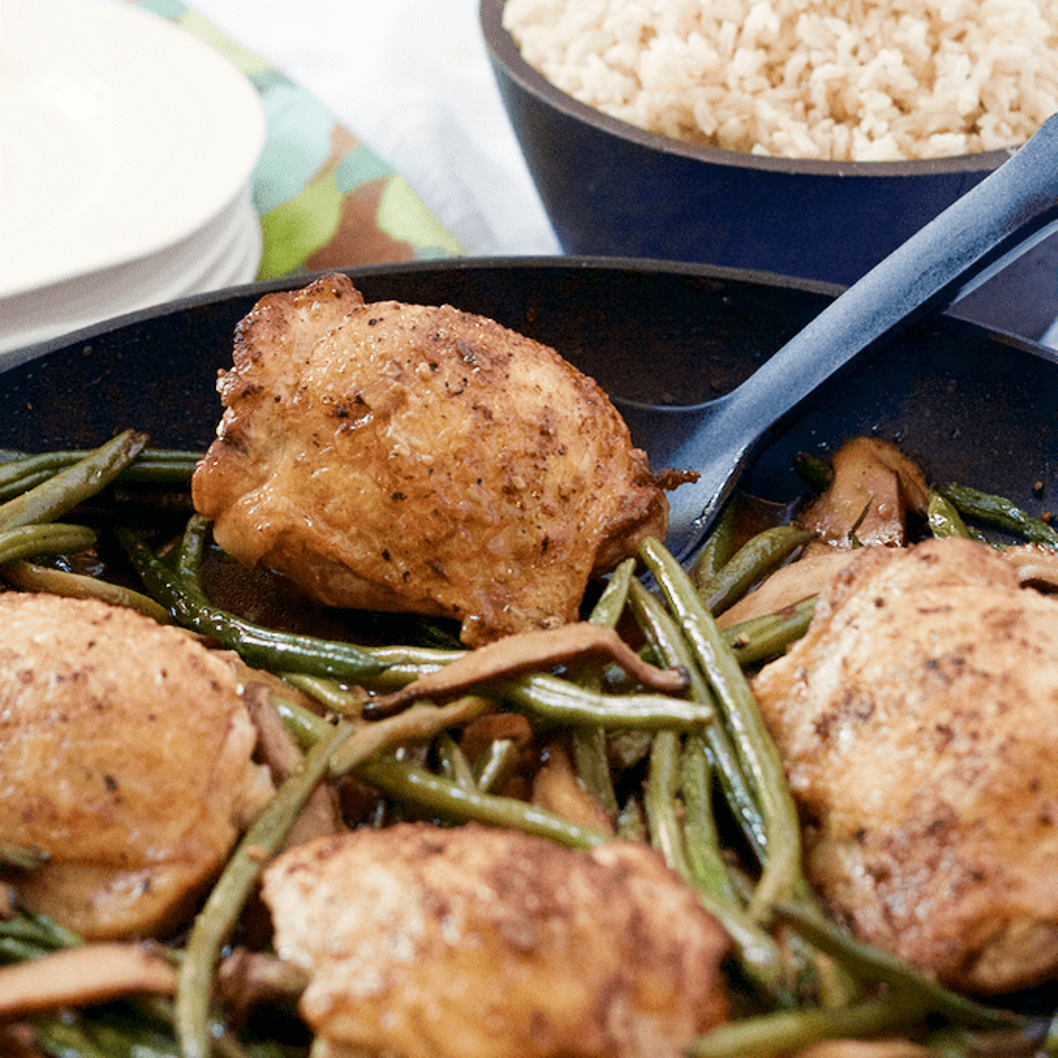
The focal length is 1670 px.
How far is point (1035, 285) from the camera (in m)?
0.506
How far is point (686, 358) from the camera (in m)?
0.464
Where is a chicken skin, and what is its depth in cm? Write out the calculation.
Pixel: (422, 462)
Edges: (221, 397), (660, 532)
Span in the image = √((660 − 221)² + (532 − 397)²) = 459 px
Actual span ≈ 10.5 cm
Distance = focal length × actual span / span in the image = 1670 × 10.5 / 459 = 38.2 cm
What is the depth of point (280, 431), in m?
0.386
